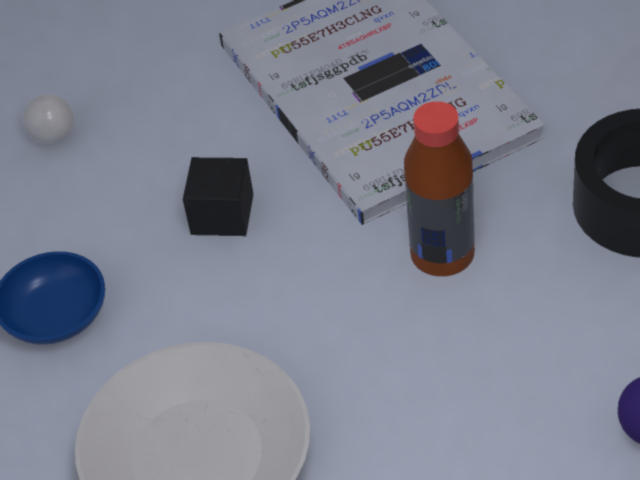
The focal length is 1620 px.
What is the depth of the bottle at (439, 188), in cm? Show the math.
Real span ≈ 4.6 cm
Edges: (406, 190), (472, 187)
Span in pixels = √((472 - 406)² + (190 - 187)²) = 66 px
Depth = focal length × real span / span in pixels = 1620 × 4.6 / 66 = 112.9 cm
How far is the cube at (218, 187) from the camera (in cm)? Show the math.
Real span ≈ 5.7 cm
Edges: (218, 158), (218, 235)
Span in pixels = 235 - 158 = 77 px
Depth = focal length × real span / span in pixels = 1620 × 5.7 / 77 = 119.9 cm
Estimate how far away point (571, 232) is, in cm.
117.8
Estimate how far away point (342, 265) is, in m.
1.18
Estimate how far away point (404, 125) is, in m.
1.24
